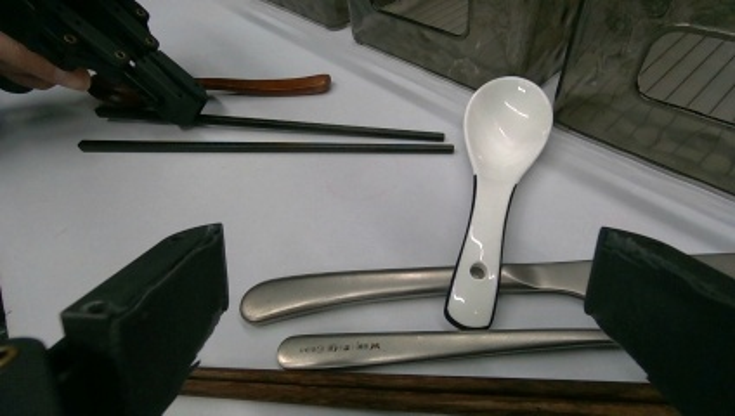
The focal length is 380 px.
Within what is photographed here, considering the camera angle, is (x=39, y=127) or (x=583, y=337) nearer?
(x=583, y=337)

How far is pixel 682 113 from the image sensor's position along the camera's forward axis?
15.3cm

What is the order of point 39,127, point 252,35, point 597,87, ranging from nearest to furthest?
point 597,87
point 39,127
point 252,35

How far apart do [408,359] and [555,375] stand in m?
0.048

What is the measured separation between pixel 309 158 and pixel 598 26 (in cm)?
14.9

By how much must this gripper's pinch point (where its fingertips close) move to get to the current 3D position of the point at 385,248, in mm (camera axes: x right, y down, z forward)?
(-1, 11, 51)

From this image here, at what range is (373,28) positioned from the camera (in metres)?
0.268

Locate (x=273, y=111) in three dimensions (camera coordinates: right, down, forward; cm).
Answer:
(-6.2, -6.3, 24.7)

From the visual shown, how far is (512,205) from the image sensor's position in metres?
0.171

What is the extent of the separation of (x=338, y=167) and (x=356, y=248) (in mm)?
55

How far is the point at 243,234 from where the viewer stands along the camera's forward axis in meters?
0.180

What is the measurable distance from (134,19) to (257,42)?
11.3 cm

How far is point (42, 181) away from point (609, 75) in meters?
0.320

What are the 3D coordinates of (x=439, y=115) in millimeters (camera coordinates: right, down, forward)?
(42, -54, 220)

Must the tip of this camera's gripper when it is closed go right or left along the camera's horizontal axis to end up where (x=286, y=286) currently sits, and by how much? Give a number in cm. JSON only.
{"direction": "left", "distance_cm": 4.1}

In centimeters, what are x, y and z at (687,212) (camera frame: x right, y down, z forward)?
(13.3, 0.2, 15.6)

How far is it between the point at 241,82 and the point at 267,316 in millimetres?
179

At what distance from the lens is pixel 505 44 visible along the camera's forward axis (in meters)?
0.194

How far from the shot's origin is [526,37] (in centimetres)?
18.8

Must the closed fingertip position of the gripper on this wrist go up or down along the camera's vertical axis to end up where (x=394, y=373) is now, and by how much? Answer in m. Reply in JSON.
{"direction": "down", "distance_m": 0.050}

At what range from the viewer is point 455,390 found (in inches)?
4.71

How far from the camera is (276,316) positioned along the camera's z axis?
5.74 inches

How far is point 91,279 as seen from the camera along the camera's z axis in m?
0.175

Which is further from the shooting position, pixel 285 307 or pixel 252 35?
pixel 252 35

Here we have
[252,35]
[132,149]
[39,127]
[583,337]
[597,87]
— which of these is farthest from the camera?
[252,35]

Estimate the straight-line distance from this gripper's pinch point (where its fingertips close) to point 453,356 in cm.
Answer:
5.1

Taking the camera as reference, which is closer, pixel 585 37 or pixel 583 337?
pixel 583 337
